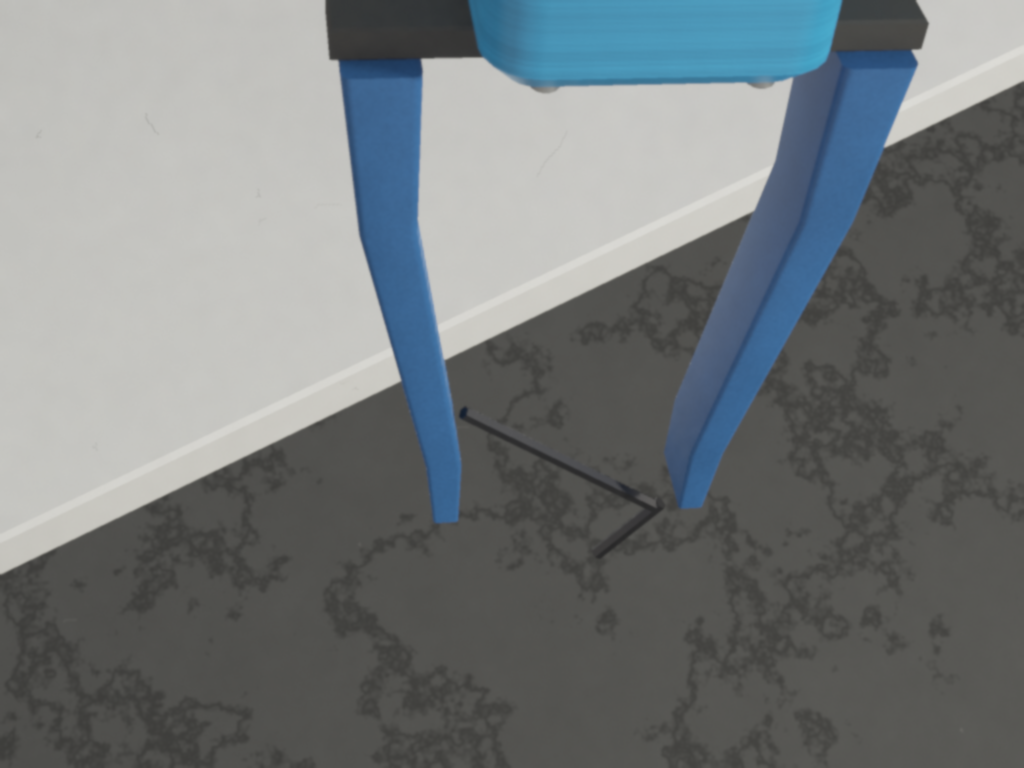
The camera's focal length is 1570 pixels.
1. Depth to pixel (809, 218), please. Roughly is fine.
Roughly 281 millimeters
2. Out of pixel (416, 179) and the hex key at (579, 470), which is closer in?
Pixel (416, 179)
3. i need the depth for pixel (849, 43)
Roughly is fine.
Roughly 259 millimeters
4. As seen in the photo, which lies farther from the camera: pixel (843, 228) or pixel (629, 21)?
Pixel (843, 228)
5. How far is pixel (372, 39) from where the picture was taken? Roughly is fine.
Roughly 246 millimeters
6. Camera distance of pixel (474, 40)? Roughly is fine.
Roughly 249 millimeters
